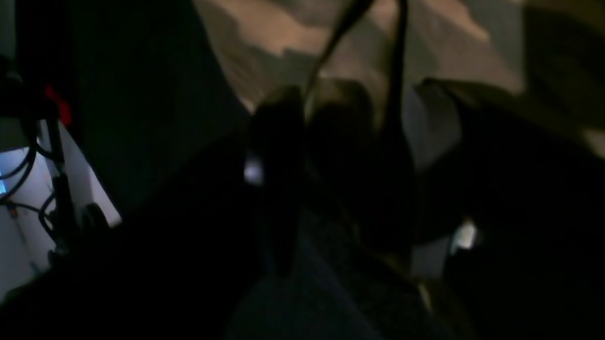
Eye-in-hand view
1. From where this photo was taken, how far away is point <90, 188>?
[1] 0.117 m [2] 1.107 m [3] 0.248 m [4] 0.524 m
4
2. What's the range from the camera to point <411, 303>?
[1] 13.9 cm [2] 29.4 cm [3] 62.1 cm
1
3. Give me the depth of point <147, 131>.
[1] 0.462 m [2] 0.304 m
2
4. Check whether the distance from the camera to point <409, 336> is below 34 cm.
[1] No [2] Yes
2
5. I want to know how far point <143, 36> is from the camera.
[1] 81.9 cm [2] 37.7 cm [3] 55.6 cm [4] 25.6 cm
4
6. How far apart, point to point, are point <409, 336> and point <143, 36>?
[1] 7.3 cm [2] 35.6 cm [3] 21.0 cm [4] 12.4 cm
3
